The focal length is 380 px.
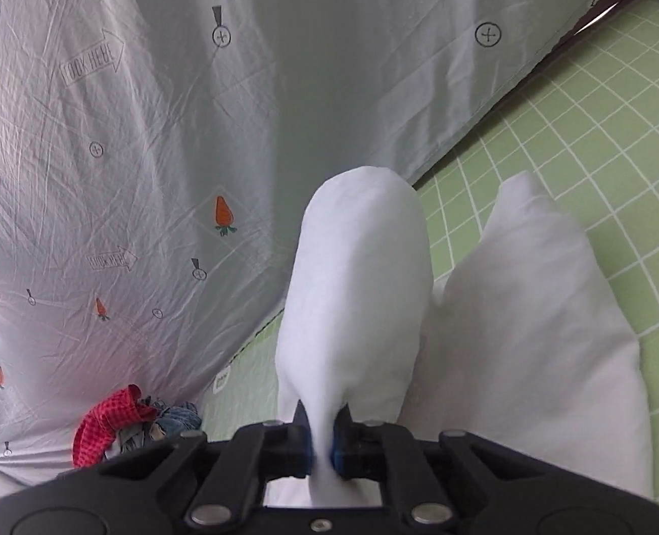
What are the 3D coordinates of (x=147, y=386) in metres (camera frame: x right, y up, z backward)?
(-0.513, -0.321, -0.927)

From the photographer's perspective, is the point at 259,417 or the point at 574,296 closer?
the point at 574,296

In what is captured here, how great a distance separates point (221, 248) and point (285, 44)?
0.360m

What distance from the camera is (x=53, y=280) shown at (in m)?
0.741

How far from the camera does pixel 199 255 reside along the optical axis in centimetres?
63.5

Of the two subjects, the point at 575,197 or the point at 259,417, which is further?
the point at 259,417

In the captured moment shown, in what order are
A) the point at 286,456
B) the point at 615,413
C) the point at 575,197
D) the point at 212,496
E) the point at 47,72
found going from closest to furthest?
the point at 212,496 < the point at 286,456 < the point at 615,413 < the point at 575,197 < the point at 47,72

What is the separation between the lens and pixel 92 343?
86.0cm

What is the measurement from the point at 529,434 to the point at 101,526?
8.02 inches

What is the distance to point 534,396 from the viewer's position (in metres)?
0.175

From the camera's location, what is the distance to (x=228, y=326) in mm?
755

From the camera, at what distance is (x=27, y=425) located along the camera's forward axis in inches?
30.74

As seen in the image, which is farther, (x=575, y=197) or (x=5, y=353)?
(x=5, y=353)

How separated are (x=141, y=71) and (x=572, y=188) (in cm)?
50.1

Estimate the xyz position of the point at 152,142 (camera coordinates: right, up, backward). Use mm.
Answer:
(-254, 188, -483)

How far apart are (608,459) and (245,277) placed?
61.1cm

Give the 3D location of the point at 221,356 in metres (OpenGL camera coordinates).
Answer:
(-0.249, -0.200, -0.818)

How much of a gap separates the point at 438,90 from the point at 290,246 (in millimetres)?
335

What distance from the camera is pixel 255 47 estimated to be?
378 millimetres

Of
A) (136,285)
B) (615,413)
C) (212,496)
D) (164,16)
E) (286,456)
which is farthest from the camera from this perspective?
(136,285)

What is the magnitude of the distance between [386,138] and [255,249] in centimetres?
28.7

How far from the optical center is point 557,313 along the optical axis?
17.5cm

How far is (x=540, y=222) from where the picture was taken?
0.197m
